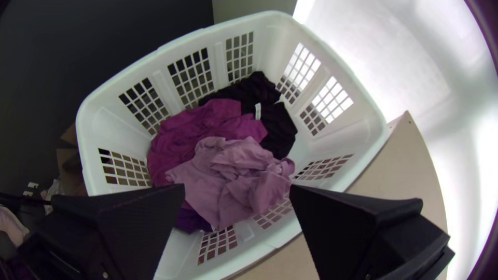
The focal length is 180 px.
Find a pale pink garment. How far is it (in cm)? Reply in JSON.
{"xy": [234, 177], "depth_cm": 40.0}
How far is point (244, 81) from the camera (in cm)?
51.3
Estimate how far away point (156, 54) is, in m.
0.30
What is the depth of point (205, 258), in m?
0.25
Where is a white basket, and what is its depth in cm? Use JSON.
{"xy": [261, 42], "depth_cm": 42.1}
